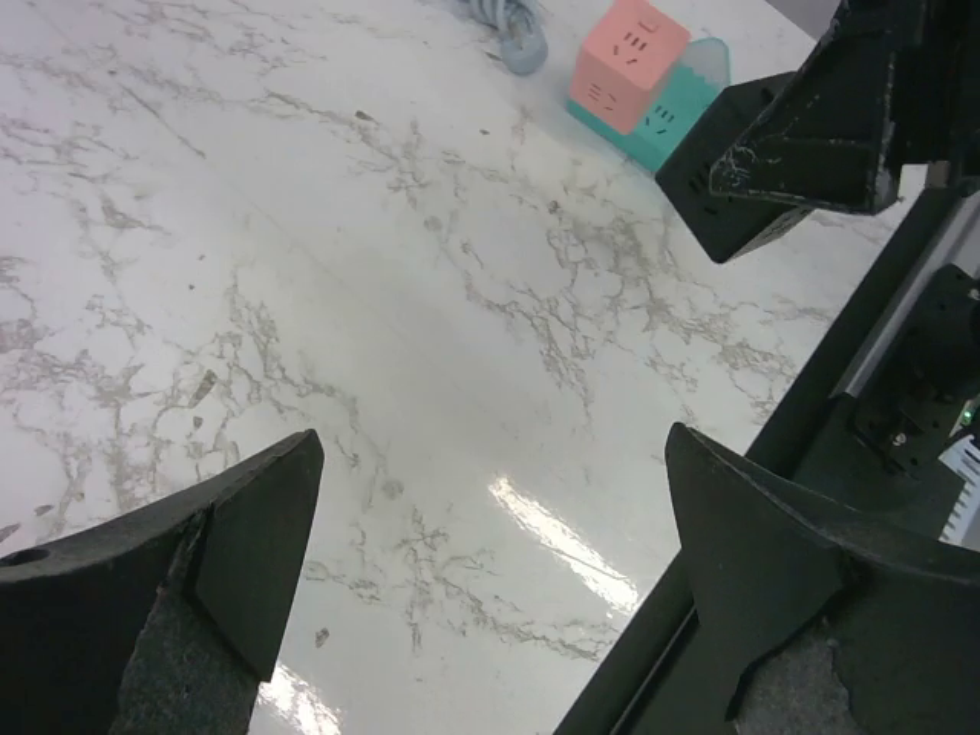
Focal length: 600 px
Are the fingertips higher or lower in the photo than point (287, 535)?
higher
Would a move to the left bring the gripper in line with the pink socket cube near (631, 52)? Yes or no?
no
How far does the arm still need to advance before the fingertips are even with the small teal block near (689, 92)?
39.3 cm
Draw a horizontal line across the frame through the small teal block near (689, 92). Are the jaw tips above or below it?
below
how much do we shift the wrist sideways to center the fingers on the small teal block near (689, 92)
right 15.5 cm
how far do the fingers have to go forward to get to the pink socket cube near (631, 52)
35.3 cm
